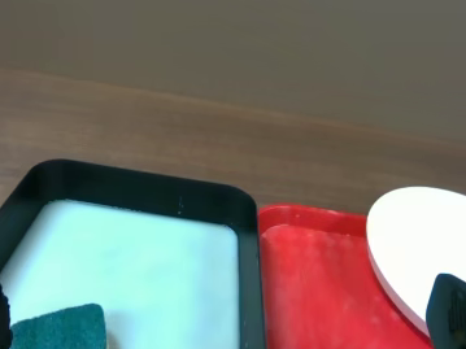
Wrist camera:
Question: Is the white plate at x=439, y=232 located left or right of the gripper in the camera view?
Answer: right

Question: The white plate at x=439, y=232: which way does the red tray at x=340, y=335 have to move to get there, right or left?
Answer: right

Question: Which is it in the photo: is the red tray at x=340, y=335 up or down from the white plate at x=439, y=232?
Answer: down

